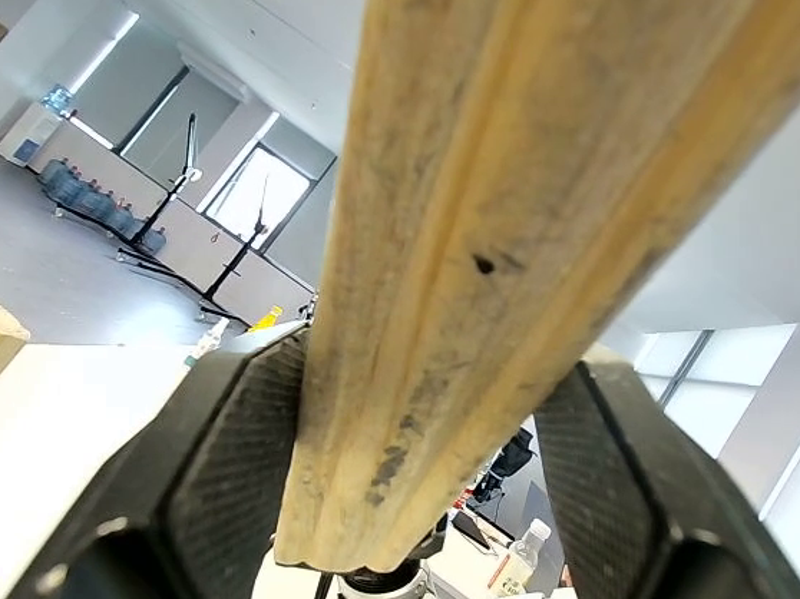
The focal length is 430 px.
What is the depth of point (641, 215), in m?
0.049
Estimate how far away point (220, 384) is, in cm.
6.6
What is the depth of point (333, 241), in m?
0.060
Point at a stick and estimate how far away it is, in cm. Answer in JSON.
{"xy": [559, 105], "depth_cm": 4.1}
